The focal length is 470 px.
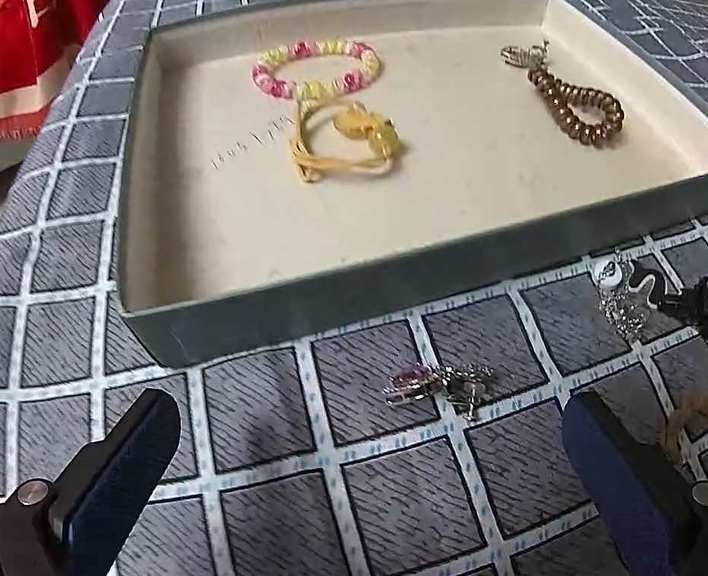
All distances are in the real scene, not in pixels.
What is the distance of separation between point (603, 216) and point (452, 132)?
0.300 ft

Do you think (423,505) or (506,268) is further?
(506,268)

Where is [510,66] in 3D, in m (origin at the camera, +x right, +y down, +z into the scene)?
(0.098, -0.138, 0.257)

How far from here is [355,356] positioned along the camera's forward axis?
15.2cm

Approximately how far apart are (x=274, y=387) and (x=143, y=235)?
0.073 m

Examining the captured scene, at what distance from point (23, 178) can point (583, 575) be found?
304 millimetres

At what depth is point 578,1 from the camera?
349 millimetres

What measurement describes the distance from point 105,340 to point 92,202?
7.8 centimetres

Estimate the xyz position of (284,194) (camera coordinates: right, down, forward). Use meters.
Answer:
(-0.029, -0.039, 0.190)

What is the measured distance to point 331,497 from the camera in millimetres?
127

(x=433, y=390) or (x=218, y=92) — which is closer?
(x=433, y=390)

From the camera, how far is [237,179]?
0.644ft

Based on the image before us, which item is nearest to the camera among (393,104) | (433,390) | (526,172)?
(433,390)

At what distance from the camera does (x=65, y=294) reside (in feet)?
0.553

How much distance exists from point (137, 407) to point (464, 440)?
0.094 metres

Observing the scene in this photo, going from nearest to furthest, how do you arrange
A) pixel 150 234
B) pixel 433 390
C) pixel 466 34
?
pixel 433 390
pixel 150 234
pixel 466 34

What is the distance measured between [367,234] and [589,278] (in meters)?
0.090

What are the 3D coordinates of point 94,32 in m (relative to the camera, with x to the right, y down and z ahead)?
(-0.230, -0.218, 0.317)

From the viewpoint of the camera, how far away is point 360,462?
0.437 ft

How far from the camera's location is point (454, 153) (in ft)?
0.672

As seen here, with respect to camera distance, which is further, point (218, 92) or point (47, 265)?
point (218, 92)

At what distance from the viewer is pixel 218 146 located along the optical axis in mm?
210

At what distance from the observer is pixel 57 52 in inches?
25.27
